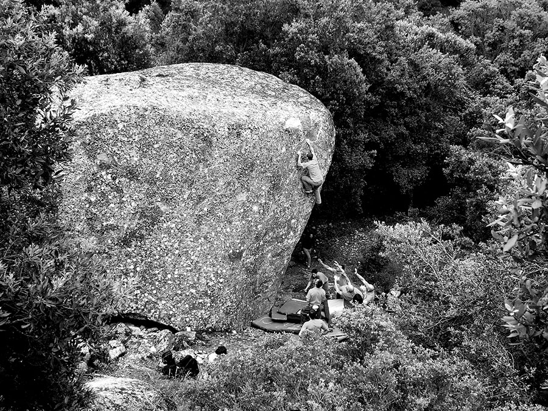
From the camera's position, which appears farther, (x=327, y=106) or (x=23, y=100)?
(x=327, y=106)

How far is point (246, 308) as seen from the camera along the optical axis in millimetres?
15461

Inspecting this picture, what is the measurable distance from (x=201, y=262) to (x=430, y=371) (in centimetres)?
731

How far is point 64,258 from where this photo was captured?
24.1 feet

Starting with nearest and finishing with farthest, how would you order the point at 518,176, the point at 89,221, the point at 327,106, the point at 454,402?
the point at 518,176, the point at 454,402, the point at 89,221, the point at 327,106

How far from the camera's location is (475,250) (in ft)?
59.6

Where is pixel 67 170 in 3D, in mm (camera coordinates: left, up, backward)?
(5547, 934, -13570)

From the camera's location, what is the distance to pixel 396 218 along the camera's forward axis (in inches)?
1022

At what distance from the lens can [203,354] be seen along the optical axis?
1318cm

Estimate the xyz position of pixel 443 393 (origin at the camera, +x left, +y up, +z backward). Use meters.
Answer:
(-2.99, -3.32, -8.90)

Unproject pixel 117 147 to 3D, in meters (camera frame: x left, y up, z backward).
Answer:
(4.29, 1.61, -13.85)

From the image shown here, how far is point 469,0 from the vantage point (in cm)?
2941

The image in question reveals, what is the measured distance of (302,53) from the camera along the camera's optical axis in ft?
63.7

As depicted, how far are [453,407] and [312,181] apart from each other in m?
8.66

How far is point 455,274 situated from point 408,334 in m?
1.74

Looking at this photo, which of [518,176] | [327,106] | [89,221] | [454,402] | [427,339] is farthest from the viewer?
[327,106]

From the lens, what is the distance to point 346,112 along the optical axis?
69.2ft

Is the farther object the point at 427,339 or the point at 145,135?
the point at 145,135

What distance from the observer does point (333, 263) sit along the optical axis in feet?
71.2

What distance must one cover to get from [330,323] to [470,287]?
4.70m

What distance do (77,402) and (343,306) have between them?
10230 mm

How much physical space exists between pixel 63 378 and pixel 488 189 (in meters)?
18.3

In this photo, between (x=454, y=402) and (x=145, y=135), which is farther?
(x=145, y=135)
